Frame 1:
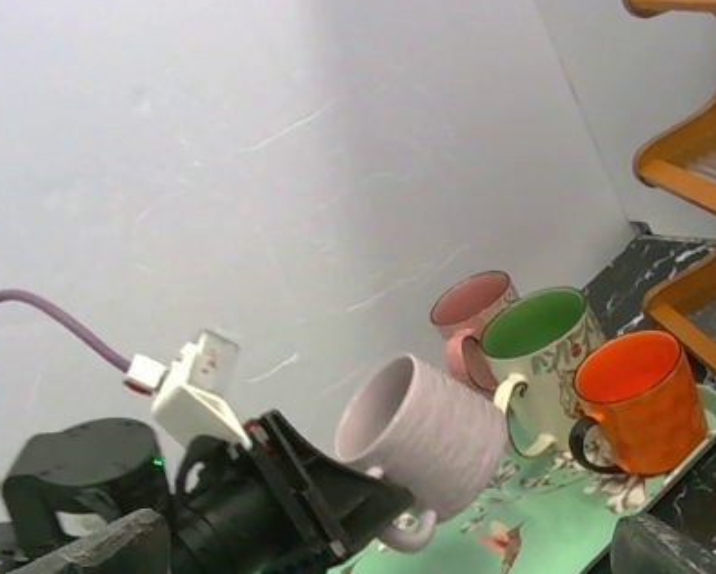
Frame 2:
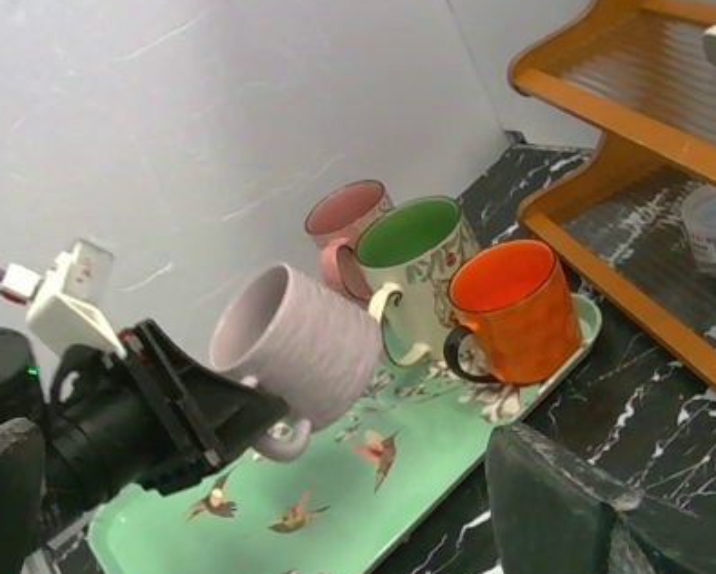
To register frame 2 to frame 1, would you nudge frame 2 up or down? Down.
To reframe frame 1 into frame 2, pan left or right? Right.
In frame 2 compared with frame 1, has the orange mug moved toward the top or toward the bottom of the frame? Toward the top.
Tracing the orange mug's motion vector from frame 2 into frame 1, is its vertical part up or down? Down.
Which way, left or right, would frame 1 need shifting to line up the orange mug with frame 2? Left.
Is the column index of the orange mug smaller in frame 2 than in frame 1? Yes.
